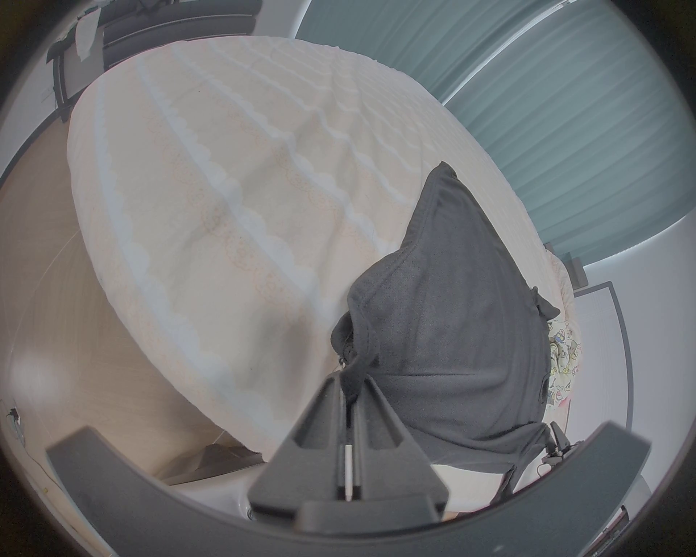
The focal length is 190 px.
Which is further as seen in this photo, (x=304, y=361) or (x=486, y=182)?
(x=486, y=182)

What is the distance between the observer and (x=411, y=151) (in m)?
0.264

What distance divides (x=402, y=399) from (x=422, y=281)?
100 mm

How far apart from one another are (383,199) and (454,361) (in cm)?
17.8

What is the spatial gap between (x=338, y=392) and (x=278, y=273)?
79 millimetres

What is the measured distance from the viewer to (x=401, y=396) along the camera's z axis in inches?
4.92

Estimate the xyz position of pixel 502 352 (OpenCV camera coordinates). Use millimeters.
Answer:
(221, 104, 210)

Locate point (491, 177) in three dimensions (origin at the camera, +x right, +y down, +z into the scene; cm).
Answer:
(56.9, -39.9, 56.9)

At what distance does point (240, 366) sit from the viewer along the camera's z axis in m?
0.091

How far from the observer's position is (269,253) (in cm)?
11.7

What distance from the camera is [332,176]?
0.165 metres

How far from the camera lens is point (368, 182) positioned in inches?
7.28

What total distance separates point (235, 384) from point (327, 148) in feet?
0.720

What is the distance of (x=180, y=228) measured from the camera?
9.4 centimetres

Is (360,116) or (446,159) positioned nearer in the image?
(360,116)

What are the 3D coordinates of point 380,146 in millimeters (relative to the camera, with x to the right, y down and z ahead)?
(46, -180, 223)

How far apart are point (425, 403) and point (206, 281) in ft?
0.600

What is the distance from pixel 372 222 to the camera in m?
0.168

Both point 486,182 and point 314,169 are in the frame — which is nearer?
point 314,169

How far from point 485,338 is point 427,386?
0.121 m

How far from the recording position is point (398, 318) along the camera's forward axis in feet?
0.448

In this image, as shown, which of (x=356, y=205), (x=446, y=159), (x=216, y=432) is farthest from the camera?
(x=446, y=159)

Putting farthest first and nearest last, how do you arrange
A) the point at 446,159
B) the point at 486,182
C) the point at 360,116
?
the point at 486,182, the point at 446,159, the point at 360,116
